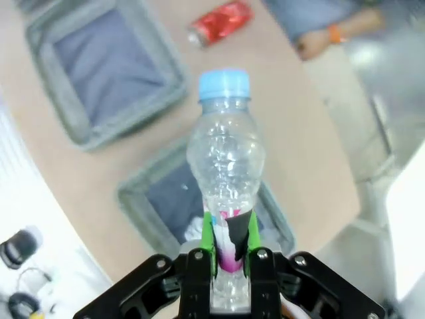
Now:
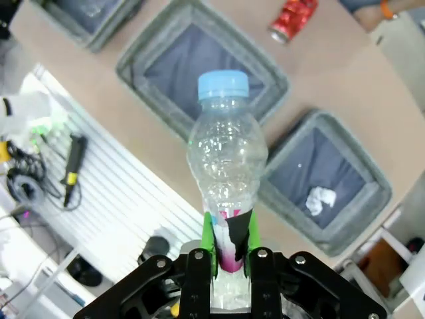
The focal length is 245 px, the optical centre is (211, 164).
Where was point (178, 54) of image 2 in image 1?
[91, 35]
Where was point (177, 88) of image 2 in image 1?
[78, 68]
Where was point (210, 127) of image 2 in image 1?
moved
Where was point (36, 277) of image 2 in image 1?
out of view
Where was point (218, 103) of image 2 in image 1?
moved
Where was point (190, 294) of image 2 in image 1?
on the gripper
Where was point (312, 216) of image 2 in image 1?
hidden
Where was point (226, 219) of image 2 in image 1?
moved
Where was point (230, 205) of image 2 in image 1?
moved
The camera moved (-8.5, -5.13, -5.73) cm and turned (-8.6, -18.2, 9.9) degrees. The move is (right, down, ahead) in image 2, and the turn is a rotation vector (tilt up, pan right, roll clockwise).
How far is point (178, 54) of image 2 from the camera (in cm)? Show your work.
In image 1: (91, 35)
Lens distortion: too large to triangulate
Depth by eye ≈ 47.0 cm
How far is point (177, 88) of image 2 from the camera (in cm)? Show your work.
In image 1: (78, 68)
Lens distortion: too large to triangulate
Depth by eye ≈ 48.4 cm
